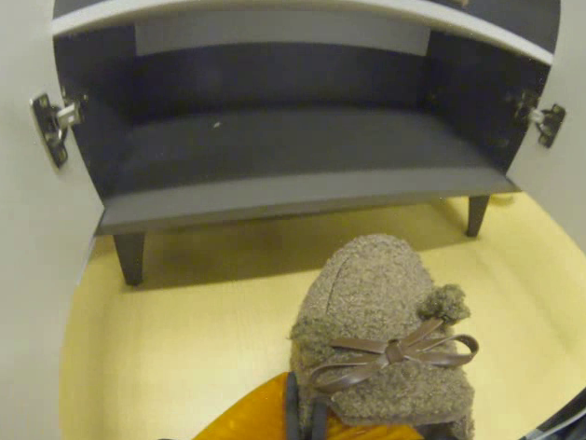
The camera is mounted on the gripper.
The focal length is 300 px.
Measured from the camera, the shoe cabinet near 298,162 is 0.194 m away.
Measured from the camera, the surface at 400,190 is 0.181 m away.
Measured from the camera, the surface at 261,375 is 0.201 m away.
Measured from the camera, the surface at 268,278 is 0.273 m away.
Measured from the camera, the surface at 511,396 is 0.150 m away.
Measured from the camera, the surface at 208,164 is 0.189 m away.
